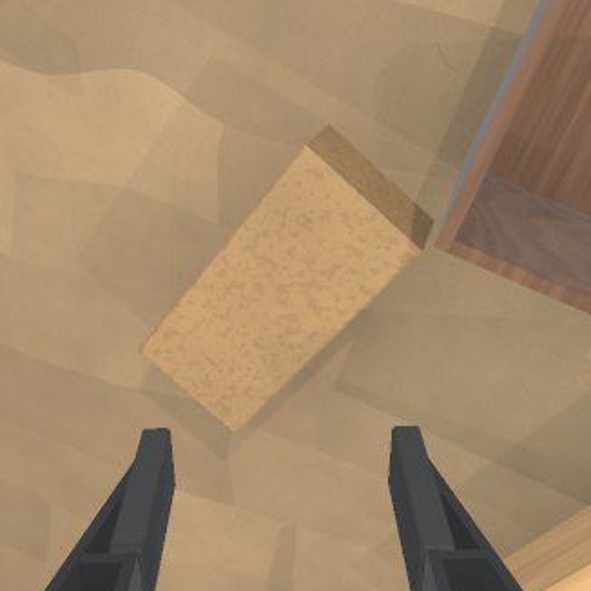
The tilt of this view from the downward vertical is 28°.
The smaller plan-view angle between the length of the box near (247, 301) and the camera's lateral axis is 51°.
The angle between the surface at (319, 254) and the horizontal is 0°.
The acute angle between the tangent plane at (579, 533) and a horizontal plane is 90°.
